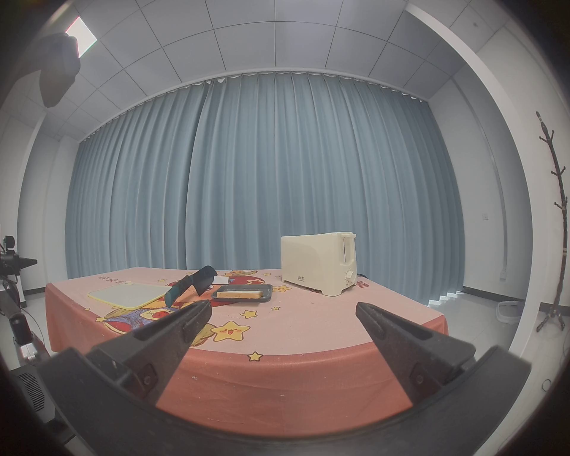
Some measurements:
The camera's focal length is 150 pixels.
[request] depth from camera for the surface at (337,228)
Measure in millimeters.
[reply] 1263 mm
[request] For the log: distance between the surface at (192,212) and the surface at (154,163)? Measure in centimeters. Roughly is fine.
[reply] 78 cm
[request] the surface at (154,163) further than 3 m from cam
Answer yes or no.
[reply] No
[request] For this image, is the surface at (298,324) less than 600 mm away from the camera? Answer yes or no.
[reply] Yes
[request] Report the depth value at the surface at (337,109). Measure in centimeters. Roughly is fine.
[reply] 132 cm
